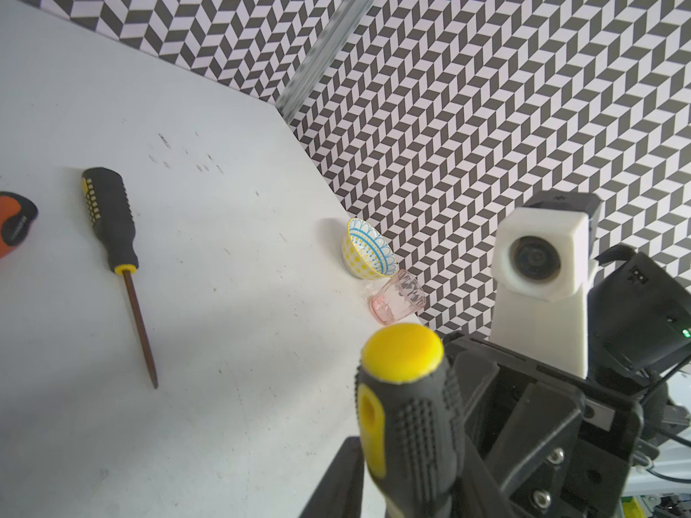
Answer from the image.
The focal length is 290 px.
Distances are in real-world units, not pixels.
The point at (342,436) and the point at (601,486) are 0.266 m apart.
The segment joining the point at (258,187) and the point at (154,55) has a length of 0.231 m.
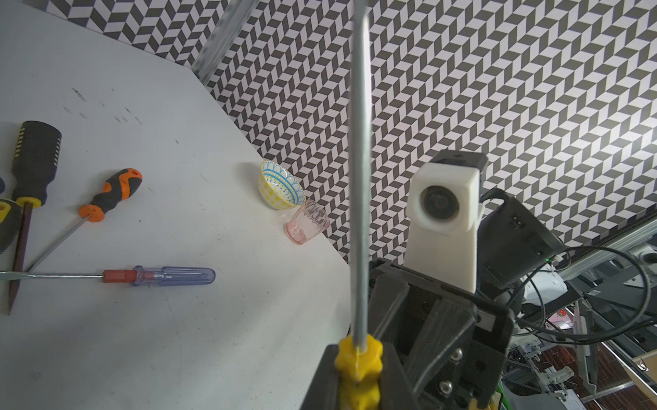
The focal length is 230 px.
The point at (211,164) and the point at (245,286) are 0.250 m apart.
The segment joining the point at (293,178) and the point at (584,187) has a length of 0.707 m.
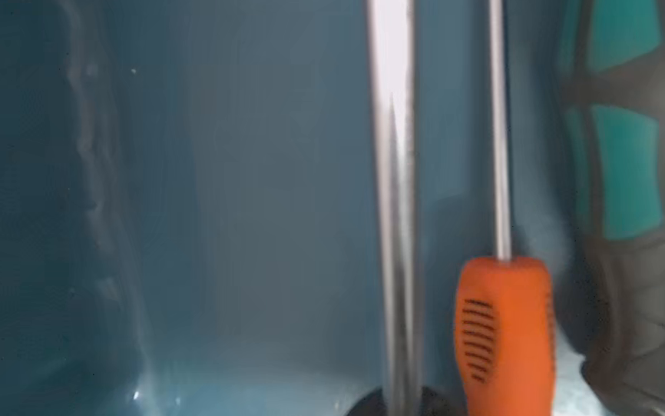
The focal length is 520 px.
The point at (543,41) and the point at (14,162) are 0.117 m apart.
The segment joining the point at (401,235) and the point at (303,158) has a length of 0.067 m.
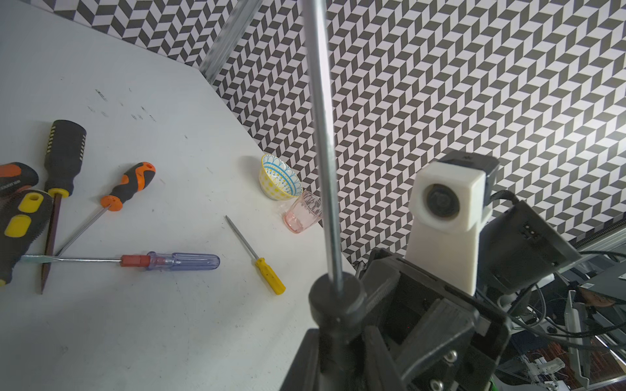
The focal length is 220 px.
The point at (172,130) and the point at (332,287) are 0.480 m apart.
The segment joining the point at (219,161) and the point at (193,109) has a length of 0.150 m.
